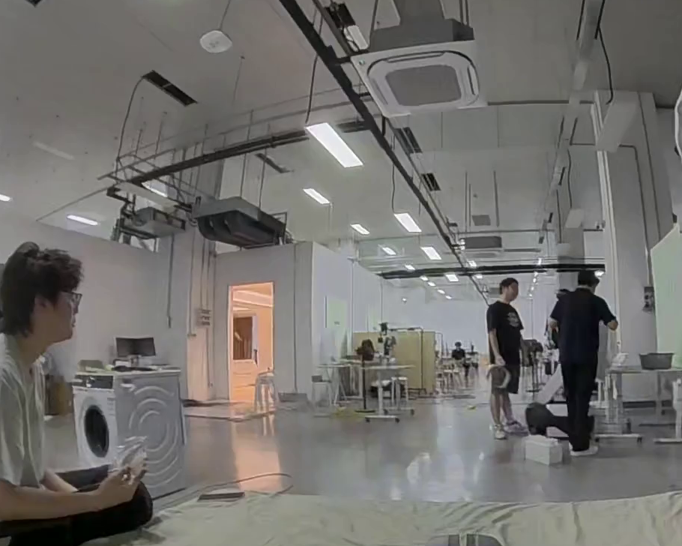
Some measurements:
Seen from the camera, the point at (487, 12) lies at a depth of 483 cm.
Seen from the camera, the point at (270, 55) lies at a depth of 602 cm.
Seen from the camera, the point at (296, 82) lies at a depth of 660 cm.
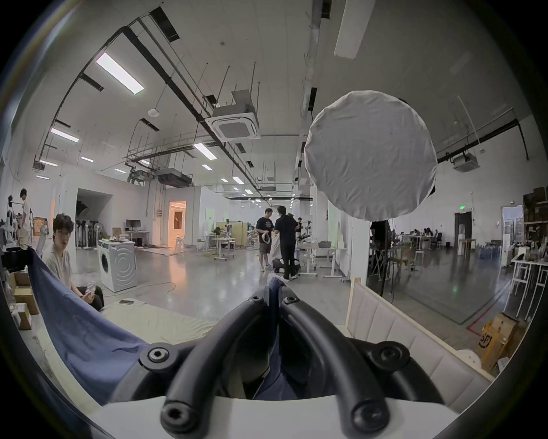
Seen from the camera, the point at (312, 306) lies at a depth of 223 cm.
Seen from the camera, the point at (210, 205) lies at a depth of 737 cm.
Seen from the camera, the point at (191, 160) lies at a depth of 753 cm.
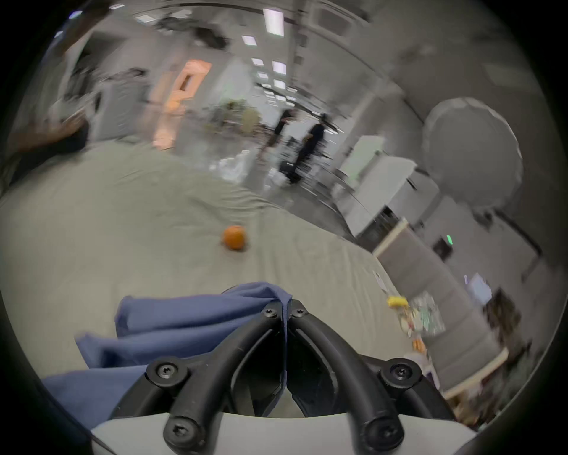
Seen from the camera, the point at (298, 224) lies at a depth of 94 cm.
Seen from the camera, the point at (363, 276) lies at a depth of 86 cm.
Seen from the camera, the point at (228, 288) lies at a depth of 39 cm.
